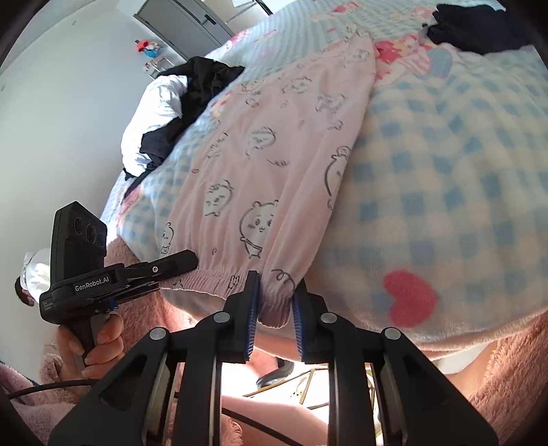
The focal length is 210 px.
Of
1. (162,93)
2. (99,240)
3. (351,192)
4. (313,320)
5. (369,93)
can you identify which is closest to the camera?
(313,320)

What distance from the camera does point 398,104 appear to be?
0.418ft

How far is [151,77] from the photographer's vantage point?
1918 millimetres

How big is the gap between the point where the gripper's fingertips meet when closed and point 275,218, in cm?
4.3

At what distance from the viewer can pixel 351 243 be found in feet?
0.403

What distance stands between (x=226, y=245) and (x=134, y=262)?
23.9 cm

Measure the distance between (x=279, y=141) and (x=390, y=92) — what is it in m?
0.117

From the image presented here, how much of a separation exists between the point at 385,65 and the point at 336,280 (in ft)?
0.828

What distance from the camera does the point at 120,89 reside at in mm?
1620

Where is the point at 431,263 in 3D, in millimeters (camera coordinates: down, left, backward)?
(22, -85, -89)

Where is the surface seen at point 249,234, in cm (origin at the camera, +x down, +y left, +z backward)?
(0.8, 1.8, -15.8)

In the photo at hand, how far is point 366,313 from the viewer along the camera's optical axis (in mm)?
109

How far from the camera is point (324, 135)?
153 mm

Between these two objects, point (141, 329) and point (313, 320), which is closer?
point (313, 320)

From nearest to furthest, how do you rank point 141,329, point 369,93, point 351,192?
point 351,192, point 369,93, point 141,329

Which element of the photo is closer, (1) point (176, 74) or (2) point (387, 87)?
(2) point (387, 87)

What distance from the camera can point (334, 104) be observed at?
169 mm

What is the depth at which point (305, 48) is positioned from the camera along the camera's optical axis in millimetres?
344

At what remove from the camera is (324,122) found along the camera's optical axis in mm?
163

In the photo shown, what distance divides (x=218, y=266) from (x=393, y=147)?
6.23 inches

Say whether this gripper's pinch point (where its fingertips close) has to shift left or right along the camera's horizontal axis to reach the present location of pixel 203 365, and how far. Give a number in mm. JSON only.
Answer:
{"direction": "left", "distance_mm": 23}

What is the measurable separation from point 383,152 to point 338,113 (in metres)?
0.060

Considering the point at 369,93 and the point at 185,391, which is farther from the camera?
the point at 369,93

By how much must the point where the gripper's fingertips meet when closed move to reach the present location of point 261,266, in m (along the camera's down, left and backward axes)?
(-0.007, 0.009, -0.010)

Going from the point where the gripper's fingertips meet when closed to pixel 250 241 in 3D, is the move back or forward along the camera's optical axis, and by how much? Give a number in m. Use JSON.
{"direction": "forward", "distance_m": 0.026}

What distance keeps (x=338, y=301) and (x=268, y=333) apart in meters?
0.080

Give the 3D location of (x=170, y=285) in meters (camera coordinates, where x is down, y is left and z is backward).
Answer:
(0.057, 0.094, -0.171)
